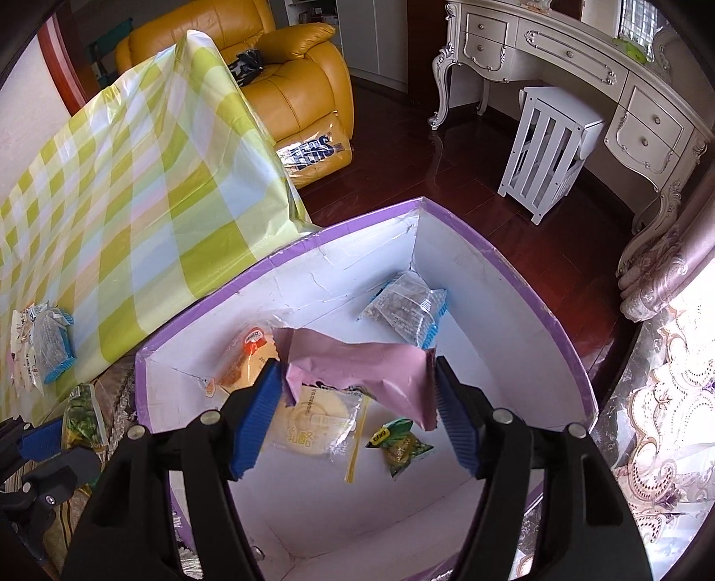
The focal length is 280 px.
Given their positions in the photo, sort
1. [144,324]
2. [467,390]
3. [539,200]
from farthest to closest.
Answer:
[539,200] → [144,324] → [467,390]

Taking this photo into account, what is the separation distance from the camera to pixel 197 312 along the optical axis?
19.8cm

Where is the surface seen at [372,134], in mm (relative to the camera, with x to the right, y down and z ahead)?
(82, -835, 1267)

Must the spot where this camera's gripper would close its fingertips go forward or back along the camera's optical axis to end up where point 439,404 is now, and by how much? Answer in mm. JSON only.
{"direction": "back", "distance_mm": 29}

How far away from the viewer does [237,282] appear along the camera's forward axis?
0.205 meters

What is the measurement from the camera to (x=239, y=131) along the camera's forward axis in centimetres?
19.3

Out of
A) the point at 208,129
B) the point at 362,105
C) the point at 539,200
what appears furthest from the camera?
the point at 362,105

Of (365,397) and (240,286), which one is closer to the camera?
(240,286)

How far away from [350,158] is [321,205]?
0.742ft

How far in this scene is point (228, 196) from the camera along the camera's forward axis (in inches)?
8.43

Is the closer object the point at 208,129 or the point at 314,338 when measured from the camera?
the point at 314,338

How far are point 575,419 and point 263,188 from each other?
31.5 cm

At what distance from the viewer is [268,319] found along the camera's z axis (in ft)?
0.856

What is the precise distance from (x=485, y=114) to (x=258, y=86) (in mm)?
1340

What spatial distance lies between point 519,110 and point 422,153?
0.729m

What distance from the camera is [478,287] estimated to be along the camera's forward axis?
0.758 feet

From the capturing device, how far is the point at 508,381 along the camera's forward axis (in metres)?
0.238

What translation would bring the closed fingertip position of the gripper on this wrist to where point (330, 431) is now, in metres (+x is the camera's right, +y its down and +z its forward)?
(-0.023, 0.082, 0.087)

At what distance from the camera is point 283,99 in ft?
2.407

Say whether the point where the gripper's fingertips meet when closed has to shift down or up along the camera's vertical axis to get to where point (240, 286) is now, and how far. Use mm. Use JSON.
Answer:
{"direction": "up", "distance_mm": 43}

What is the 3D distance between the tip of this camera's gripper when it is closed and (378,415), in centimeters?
14.0

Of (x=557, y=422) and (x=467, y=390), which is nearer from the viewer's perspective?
(x=467, y=390)

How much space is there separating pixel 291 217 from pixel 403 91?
1.890 m

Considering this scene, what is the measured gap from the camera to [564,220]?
920 mm

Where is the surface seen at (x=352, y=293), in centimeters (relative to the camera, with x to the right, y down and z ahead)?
(-0.4, -0.1, 30.6)

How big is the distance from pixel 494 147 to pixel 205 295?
1511mm

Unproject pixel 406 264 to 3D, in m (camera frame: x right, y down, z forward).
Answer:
(0.058, -0.034, 0.314)
